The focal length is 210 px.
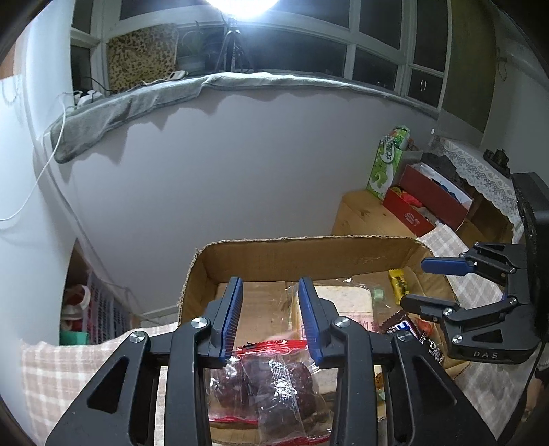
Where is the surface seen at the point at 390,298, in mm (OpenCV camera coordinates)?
(144, 85, 214)

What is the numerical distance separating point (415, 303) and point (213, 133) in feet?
1.654

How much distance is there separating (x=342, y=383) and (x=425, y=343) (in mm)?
176

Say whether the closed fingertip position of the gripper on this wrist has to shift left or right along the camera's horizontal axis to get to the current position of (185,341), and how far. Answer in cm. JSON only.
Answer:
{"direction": "left", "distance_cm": 3.1}

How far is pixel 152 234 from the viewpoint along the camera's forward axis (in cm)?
56.0

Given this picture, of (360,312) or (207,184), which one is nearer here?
(360,312)

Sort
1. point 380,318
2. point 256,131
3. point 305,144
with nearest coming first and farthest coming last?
point 380,318 → point 256,131 → point 305,144

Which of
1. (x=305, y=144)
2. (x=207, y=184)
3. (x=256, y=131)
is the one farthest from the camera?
(x=305, y=144)

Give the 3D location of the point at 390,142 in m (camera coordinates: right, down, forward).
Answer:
(0.457, -0.326, 0.661)

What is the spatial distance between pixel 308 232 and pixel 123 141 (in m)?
0.738

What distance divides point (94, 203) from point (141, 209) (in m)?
0.143

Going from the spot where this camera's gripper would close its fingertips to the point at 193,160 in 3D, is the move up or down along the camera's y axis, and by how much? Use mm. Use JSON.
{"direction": "up", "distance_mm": 204}

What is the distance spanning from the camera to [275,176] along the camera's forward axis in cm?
62.0

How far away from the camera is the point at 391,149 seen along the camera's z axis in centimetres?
67.3

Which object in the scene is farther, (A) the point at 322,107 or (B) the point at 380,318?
(A) the point at 322,107

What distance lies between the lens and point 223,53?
702 millimetres

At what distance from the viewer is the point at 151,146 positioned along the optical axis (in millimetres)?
410

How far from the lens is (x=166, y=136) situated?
415 mm

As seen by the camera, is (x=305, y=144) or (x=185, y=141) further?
(x=305, y=144)

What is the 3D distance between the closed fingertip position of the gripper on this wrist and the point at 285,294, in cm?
10.0

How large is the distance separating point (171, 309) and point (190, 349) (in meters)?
0.923

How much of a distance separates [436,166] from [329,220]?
0.596m

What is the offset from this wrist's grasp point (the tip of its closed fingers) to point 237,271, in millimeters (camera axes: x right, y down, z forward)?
(-35, 11, 89)

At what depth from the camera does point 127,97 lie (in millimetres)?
309

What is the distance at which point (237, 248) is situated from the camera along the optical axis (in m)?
0.201

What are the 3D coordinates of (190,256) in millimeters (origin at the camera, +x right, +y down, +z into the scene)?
(-273, 96, 680)

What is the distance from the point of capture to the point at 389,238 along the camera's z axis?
0.211 meters
